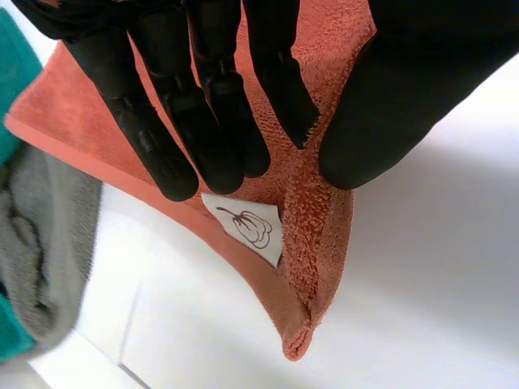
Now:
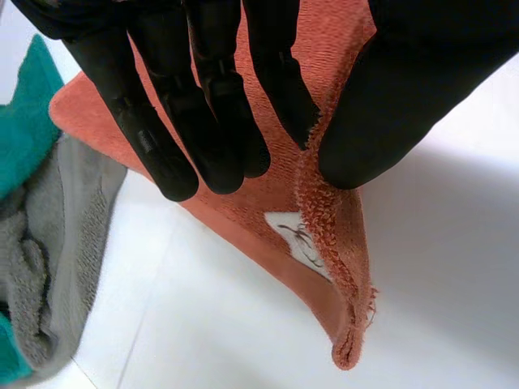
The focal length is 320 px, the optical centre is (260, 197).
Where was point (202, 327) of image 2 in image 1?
[201, 279]
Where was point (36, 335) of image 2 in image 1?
[35, 306]
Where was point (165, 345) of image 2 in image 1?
[166, 301]
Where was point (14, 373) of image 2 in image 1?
[15, 347]
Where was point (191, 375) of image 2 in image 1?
[194, 325]
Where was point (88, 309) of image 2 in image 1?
[86, 277]
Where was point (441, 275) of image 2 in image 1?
[419, 202]
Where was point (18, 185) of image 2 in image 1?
[0, 162]
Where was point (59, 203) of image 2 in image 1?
[45, 179]
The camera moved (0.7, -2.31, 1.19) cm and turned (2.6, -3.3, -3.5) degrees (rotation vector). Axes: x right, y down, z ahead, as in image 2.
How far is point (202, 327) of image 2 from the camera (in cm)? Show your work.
Match in image 1: (201, 279)
Lens distortion: small
With the camera's turn undone = (201, 279) rotated by (-2.6, 3.3, 3.5) degrees = (214, 291)
Disparity in y = 291 - 327 = -36 px
Pixels from centre = 291 - 197 = 94 px
Depth = (focal length * move down - pixels from centre * move ahead) / disparity = (320 * (-2.31) - 94 * 1.19) / (-36) = (-739.2 - 111.86) / (-36) = -851.06 / (-36) = 23.6 cm
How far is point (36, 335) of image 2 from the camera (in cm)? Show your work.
Match in image 1: (35, 306)
Lens distortion: small
With the camera's turn undone = (35, 306) rotated by (-2.6, 3.3, 3.5) degrees = (52, 305)
Disparity in y = 305 - 335 = -30 px
Pixels from centre = 305 - 197 = 108 px
Depth = (focal length * move down - pixels from centre * move ahead) / disparity = (320 * (-2.31) - 108 * 1.19) / (-30) = (-739.2 - 128.52) / (-30) = -867.72 / (-30) = 28.9 cm
